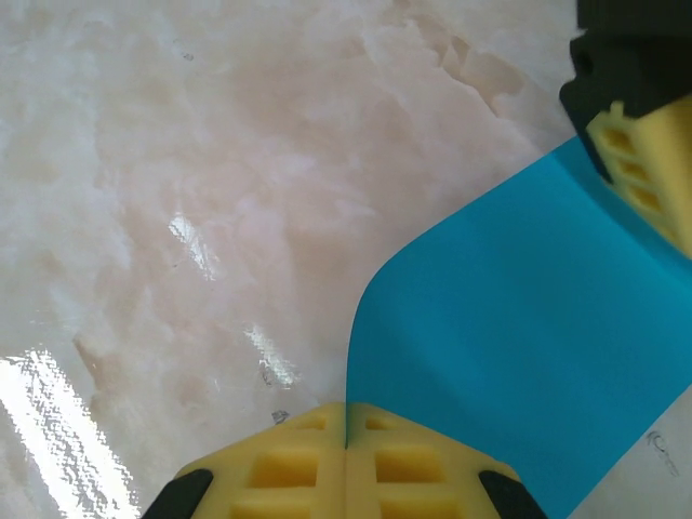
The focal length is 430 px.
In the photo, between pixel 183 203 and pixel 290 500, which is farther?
pixel 183 203

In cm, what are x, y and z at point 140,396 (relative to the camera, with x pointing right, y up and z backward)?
(-6.4, -4.1, -13.1)

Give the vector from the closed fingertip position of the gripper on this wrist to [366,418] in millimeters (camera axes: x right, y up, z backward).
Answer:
(3, 6, 12)

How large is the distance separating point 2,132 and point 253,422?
0.461 ft

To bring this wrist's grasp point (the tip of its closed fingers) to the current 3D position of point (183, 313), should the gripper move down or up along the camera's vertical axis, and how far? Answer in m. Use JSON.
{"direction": "up", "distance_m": 0.019}

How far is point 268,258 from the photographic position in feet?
0.493

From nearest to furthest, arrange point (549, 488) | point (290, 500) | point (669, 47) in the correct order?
1. point (290, 500)
2. point (669, 47)
3. point (549, 488)

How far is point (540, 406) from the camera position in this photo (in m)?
0.141

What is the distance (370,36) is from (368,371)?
0.146 m

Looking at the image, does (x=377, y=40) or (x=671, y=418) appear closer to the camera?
(x=671, y=418)

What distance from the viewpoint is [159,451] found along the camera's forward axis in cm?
12.7

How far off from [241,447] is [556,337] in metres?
0.119

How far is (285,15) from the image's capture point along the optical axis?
0.188m

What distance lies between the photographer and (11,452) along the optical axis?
123 mm

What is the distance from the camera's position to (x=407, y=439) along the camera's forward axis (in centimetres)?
7.2

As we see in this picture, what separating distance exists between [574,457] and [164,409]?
0.132 meters

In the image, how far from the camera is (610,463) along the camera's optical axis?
138 mm

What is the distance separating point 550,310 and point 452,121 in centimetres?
8.6

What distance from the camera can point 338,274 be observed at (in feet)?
0.496

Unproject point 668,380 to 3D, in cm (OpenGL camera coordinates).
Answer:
(11.1, -4.0, -14.5)

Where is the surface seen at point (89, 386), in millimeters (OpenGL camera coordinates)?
(-80, -38, -131)

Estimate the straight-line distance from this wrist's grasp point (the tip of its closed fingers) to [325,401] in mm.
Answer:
45

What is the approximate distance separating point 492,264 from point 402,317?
3.9 cm

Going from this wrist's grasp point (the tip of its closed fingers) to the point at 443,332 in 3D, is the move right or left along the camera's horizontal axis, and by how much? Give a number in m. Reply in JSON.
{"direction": "right", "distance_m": 0.033}

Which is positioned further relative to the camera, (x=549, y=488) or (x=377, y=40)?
(x=377, y=40)

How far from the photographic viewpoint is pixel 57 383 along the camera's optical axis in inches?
5.12

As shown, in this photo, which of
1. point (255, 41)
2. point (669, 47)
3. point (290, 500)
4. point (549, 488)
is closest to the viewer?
point (290, 500)
